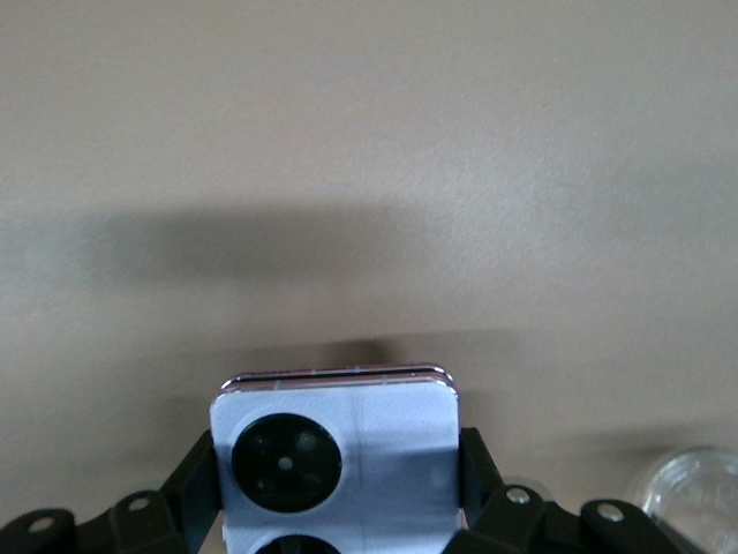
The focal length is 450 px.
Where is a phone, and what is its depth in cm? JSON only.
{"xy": [336, 457], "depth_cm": 12.8}
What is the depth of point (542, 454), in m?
0.188
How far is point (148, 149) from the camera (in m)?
0.173
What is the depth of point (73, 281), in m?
0.177
